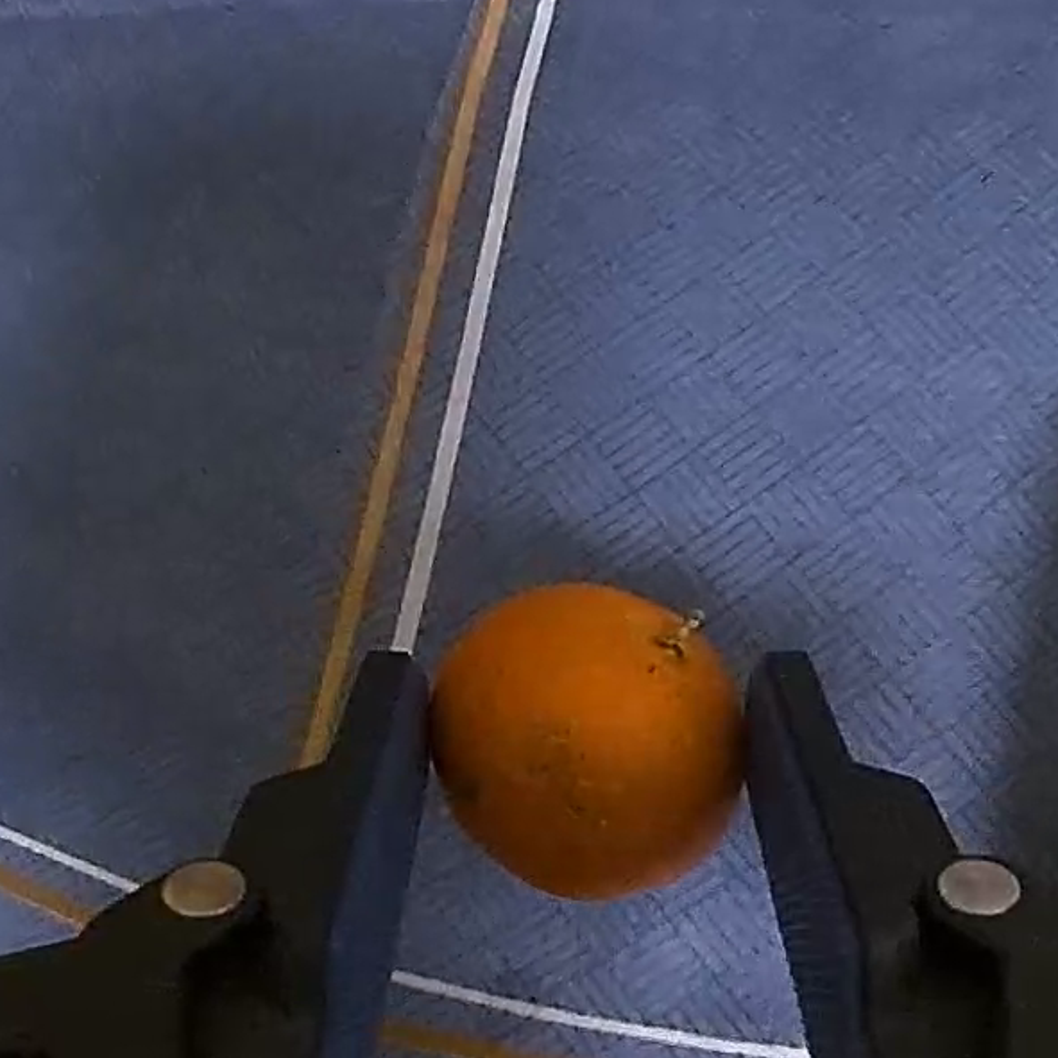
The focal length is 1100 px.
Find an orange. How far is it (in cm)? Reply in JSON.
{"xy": [584, 718], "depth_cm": 10.8}
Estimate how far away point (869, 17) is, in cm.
19.1
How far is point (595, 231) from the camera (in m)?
0.18
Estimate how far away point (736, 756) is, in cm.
11.4
